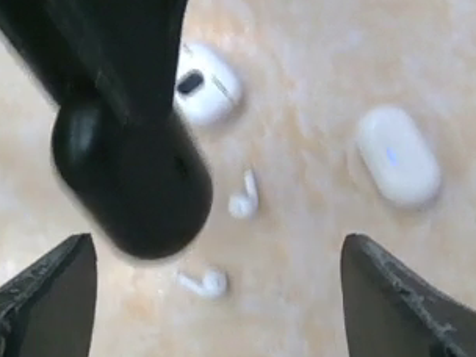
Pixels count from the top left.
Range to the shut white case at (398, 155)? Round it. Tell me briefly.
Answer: The shut white case at (398, 155) appears at a camera distance of 41cm.
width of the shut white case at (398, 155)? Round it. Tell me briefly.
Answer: The real-world width of the shut white case at (398, 155) is close to 4cm.
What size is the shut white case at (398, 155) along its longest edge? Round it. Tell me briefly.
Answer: The estimate for the length of the shut white case at (398, 155) is 7cm.
